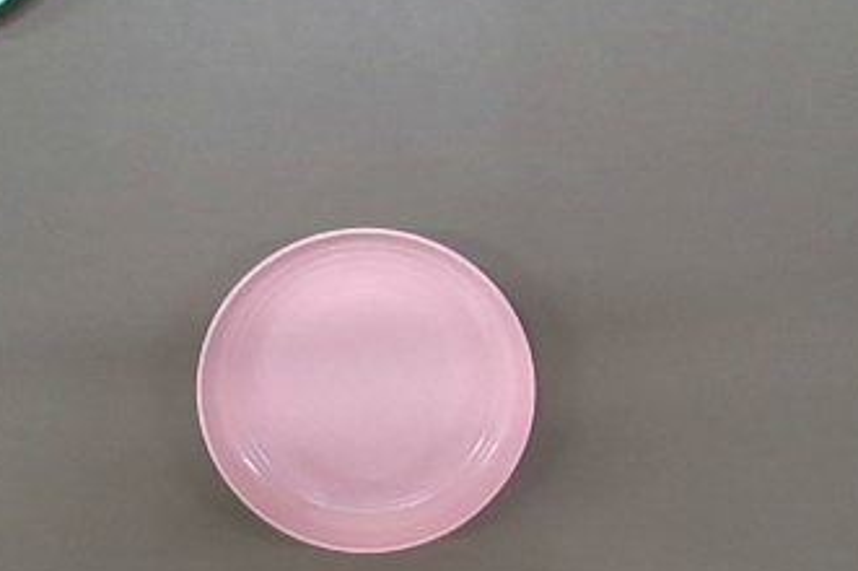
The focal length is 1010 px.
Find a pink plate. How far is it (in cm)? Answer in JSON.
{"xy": [364, 388], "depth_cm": 60.7}
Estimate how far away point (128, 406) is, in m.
0.610
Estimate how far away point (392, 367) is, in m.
0.605
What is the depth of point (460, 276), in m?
0.583
